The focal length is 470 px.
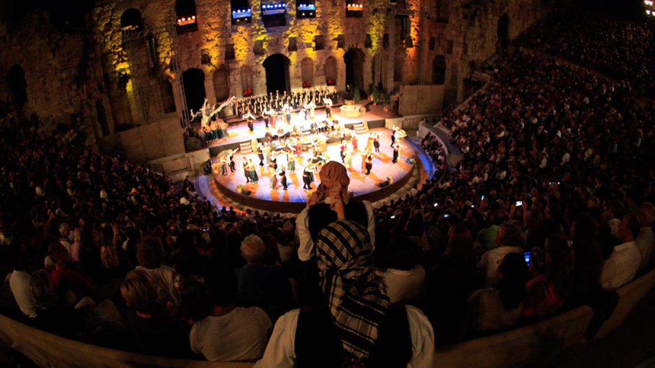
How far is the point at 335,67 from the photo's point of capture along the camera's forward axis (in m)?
30.2

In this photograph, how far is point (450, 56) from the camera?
86.1 ft

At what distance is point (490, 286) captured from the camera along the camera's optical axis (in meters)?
4.89

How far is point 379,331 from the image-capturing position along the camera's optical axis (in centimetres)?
253

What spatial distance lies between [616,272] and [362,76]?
1070 inches

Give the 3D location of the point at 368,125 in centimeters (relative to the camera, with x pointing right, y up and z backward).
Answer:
(216, 309, -2489)

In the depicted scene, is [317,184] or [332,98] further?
[332,98]

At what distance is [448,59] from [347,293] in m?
26.0

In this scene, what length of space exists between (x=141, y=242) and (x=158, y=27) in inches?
840

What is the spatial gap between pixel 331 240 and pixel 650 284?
12.3ft

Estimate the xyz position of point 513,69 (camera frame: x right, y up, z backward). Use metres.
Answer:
(8.30, 5.08, -20.83)

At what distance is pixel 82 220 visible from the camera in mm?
8383

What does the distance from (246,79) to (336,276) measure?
87.9ft

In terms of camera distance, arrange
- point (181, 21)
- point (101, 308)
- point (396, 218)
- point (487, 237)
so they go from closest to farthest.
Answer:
point (101, 308) → point (487, 237) → point (396, 218) → point (181, 21)

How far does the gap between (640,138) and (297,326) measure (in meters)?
12.4

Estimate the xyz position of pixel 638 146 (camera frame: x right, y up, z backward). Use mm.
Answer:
(7785, 948, -11719)

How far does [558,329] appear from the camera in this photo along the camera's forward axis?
389 cm

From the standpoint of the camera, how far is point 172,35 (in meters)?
22.6

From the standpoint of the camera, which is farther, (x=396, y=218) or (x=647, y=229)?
(x=396, y=218)

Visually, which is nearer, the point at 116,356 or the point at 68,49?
the point at 116,356

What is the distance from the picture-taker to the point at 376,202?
701 inches

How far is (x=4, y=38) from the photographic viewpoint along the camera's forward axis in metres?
16.1

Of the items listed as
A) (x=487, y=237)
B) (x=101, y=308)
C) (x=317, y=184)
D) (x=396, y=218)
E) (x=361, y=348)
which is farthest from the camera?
(x=317, y=184)
